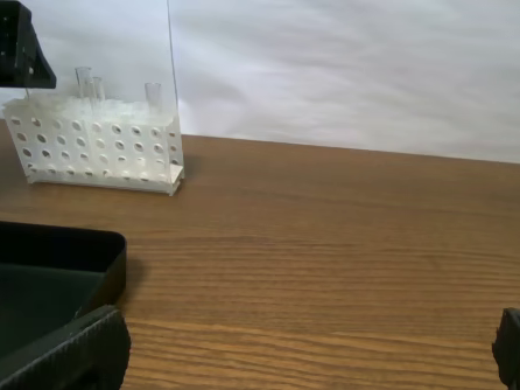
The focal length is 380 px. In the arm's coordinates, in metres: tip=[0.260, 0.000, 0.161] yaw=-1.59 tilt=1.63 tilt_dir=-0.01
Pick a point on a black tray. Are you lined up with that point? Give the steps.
Black tray: pixel (28, 274)
Spot straight below the gripper: below the image
Gap right in the image: about -0.245 m
Gap up in the image: about 0.166 m
Image right, in the arm's axes = (cos(yaw), sin(yaw)) = (cos(-1.59), sin(-1.59)) = (-0.019, -1.000)
Image up, in the arm's axes = (-sin(yaw), cos(yaw)) = (1.000, -0.019)
Move = gap right * image right + gap up * image up = -0.245 * (-0.019, -1.000) + 0.166 * (1.000, -0.019) = (0.171, 0.242) m
Target = tip + move = (0.260, 0.000) + (0.171, 0.242) = (0.431, 0.242) m
Distance to move = sqrt(0.171^2 + 0.242^2) = 0.296 m
Lined up (within 0.02 m)? 0.296 >= 0.02, so no
